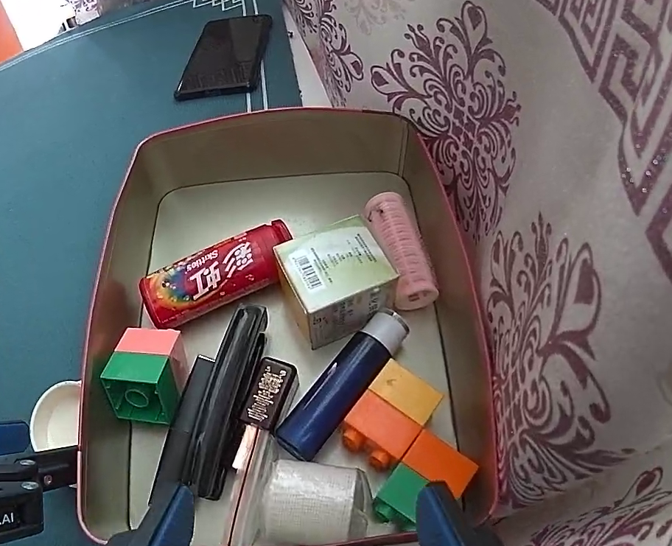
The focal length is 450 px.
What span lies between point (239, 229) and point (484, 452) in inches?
7.91

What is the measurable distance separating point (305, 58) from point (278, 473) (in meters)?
0.392

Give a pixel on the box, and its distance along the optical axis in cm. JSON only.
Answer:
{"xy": [96, 344], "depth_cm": 19.2}

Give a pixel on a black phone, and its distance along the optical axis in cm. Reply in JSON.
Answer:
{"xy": [225, 57], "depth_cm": 41.4}

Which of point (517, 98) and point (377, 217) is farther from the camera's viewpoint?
point (377, 217)

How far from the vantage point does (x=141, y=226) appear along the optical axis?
0.880ft

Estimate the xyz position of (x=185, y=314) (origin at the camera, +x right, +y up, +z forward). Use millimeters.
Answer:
(-81, -21, 236)

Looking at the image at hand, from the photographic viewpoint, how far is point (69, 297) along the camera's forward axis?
27.2cm

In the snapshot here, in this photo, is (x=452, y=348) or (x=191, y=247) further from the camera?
(x=191, y=247)

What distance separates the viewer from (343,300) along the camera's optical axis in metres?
0.213

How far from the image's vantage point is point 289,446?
194mm

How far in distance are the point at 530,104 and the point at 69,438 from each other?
27.3 centimetres

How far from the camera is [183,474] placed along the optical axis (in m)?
0.188

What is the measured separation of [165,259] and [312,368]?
4.83 inches

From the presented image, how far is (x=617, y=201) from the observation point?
0.249 feet

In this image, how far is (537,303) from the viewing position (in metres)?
0.131

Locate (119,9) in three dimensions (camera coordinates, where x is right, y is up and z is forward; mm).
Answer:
(-298, 409, 532)

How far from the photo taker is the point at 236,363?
21.1 cm

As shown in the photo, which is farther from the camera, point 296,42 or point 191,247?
point 296,42
